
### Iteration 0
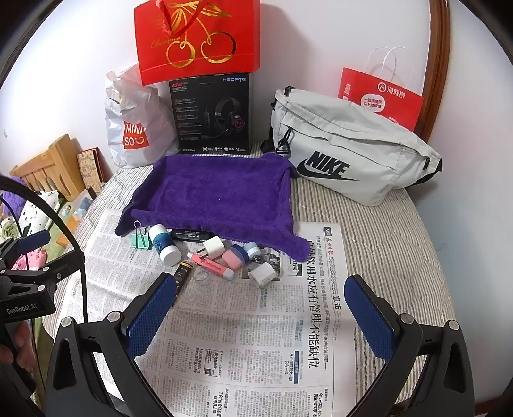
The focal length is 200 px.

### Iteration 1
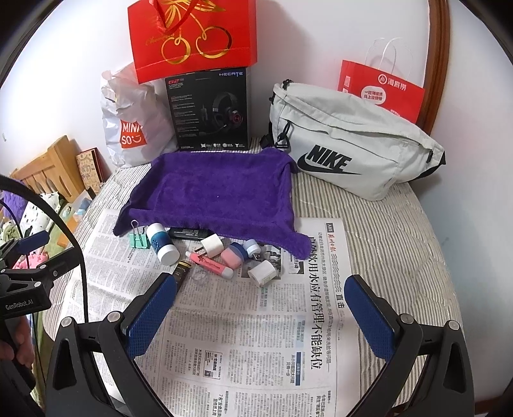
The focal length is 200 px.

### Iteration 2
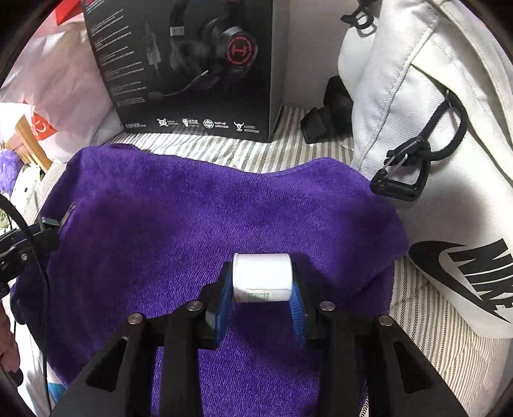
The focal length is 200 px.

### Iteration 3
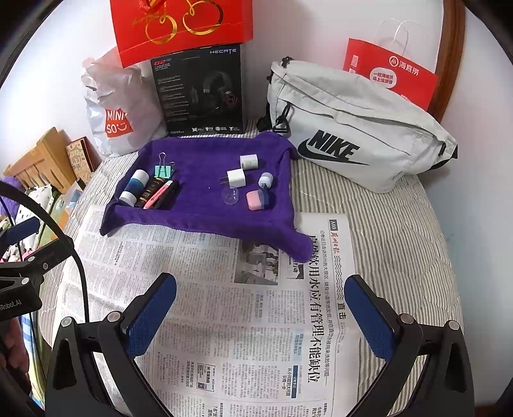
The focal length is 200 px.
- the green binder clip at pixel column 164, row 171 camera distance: 14 inches
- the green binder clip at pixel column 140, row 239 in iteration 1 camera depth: 12 inches
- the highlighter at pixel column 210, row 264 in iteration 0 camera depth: 12 inches
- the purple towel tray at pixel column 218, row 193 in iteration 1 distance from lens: 16 inches
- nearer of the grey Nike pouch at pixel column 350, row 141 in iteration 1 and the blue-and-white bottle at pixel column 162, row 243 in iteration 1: the blue-and-white bottle
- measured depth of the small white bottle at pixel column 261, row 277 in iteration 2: 4 inches
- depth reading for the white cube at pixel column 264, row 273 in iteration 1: 11 inches
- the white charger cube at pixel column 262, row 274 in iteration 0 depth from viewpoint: 11 inches
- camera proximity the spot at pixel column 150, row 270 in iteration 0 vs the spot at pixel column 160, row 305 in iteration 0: the spot at pixel column 160, row 305 in iteration 0
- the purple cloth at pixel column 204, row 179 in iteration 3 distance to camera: 14 inches
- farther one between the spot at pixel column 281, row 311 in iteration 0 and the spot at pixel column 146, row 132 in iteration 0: the spot at pixel column 146, row 132 in iteration 0
